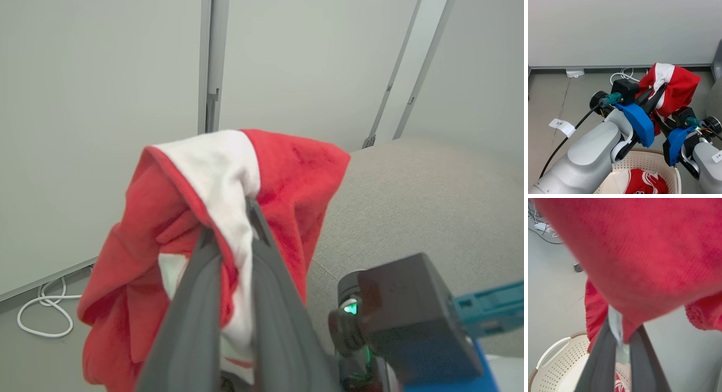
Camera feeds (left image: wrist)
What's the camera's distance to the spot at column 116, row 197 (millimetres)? 657 mm
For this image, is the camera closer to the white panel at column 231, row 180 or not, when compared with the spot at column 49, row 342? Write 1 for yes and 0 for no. 1
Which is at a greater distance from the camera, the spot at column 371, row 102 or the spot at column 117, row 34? the spot at column 371, row 102
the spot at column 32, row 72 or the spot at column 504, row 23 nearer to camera the spot at column 32, row 72
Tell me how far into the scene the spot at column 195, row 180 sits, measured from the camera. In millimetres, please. 80 mm
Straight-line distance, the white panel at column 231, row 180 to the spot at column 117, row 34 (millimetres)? 584 mm
